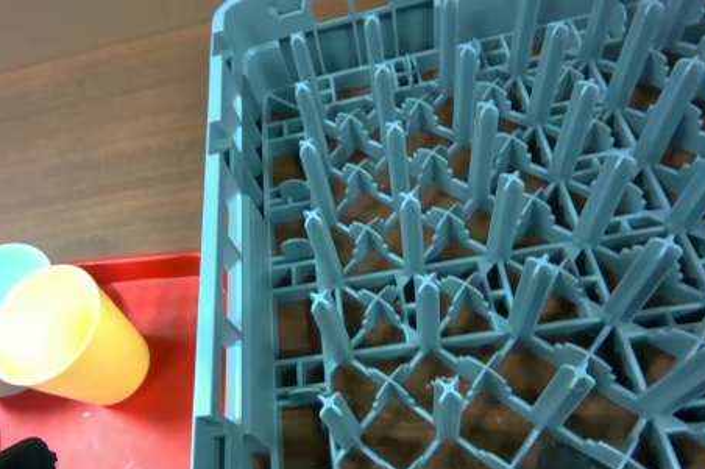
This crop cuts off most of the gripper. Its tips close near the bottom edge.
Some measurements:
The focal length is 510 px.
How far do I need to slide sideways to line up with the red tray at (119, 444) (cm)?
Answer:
Left by 11.9cm.
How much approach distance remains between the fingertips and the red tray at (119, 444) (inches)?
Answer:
7.5in.
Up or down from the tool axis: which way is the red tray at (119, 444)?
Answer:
Down.
